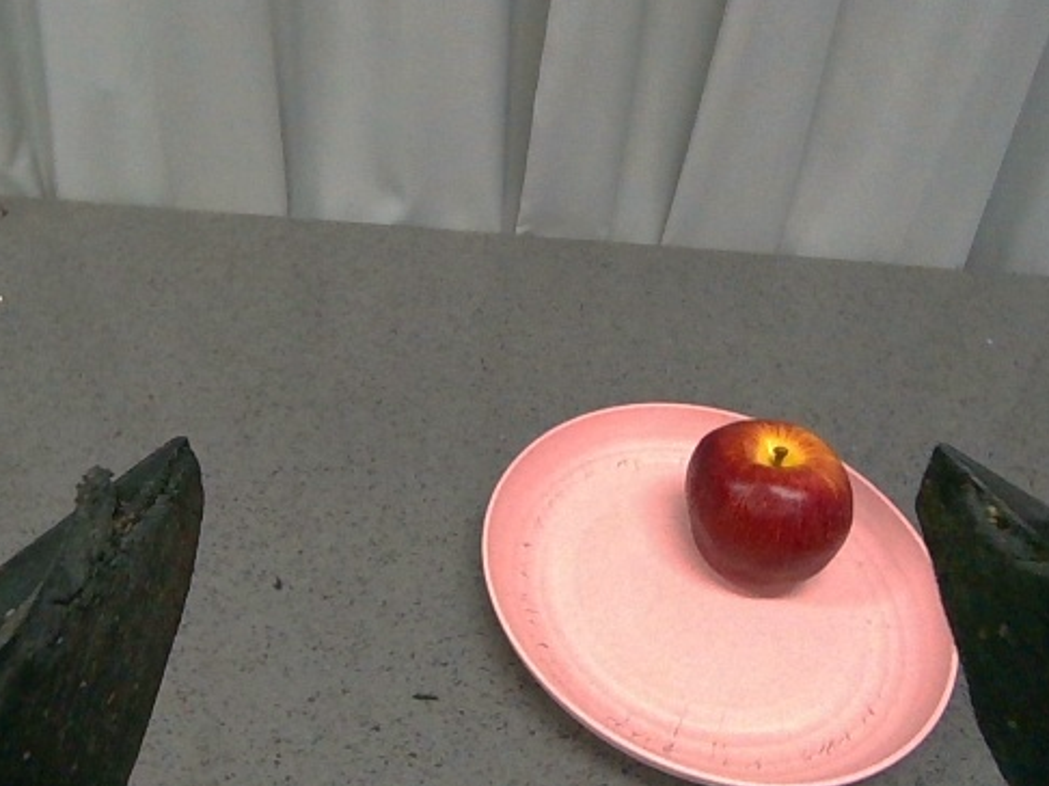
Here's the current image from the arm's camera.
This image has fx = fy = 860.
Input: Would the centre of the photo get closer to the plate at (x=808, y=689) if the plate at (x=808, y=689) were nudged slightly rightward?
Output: No.
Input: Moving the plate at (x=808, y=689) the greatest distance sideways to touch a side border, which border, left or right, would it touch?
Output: Left.
